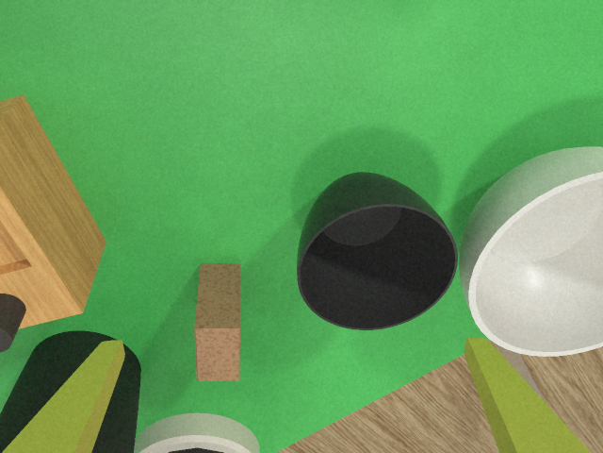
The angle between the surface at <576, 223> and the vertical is 90°.
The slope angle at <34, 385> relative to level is 87°.
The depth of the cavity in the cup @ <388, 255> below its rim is 0.049 m.
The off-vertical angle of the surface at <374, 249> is 25°.
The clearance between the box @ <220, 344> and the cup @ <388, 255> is 0.035 m.
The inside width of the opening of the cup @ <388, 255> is 0.070 m.
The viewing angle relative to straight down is 35°.
